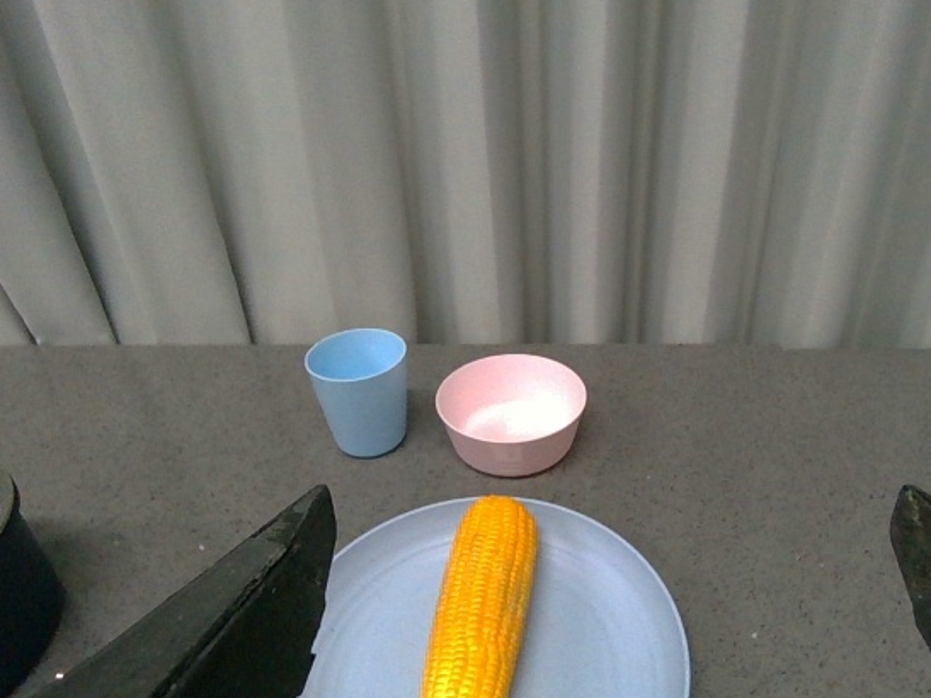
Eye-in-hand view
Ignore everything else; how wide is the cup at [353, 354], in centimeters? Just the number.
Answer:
6.7
